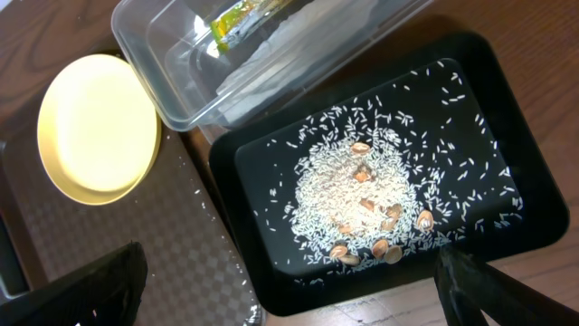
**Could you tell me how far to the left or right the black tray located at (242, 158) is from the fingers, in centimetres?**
left: 5.2

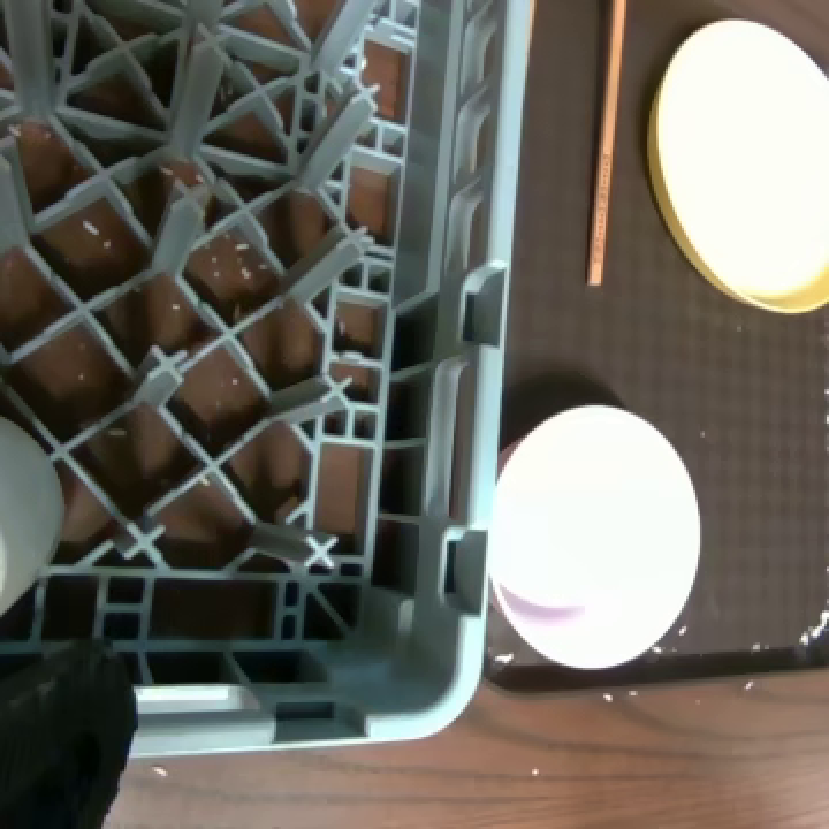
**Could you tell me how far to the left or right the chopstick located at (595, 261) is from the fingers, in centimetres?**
right: 6.3

